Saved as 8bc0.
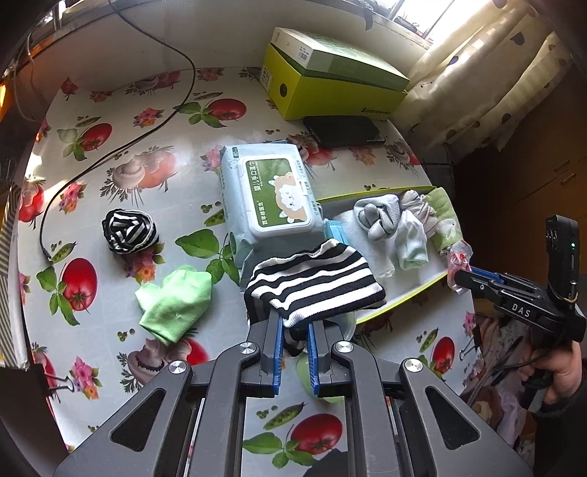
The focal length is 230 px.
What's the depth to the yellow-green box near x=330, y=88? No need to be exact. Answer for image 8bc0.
That's 0.31 m.
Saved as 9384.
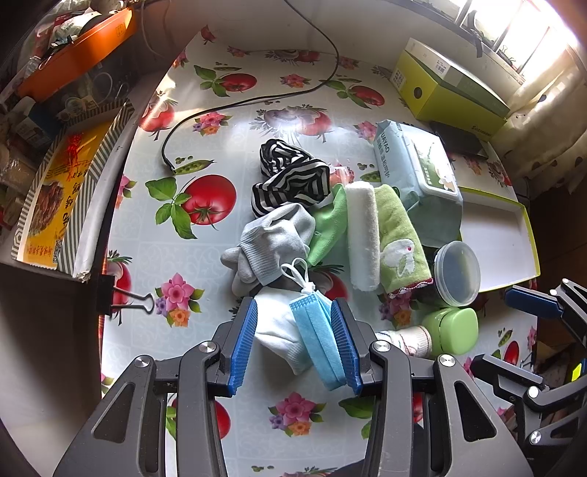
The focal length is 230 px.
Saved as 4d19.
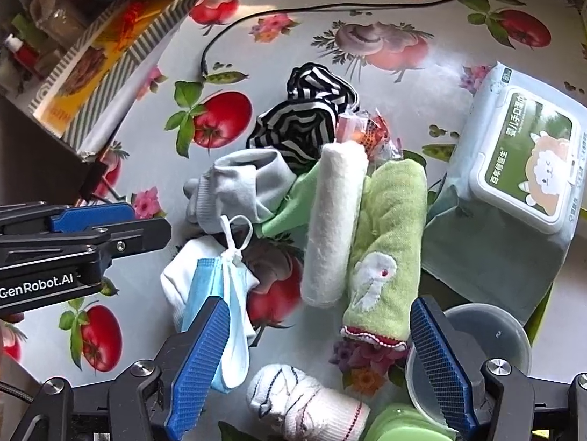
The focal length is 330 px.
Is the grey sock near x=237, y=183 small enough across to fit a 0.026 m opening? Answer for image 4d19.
No.
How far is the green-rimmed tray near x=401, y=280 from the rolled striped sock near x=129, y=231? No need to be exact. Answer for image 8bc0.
Around 0.36 m.
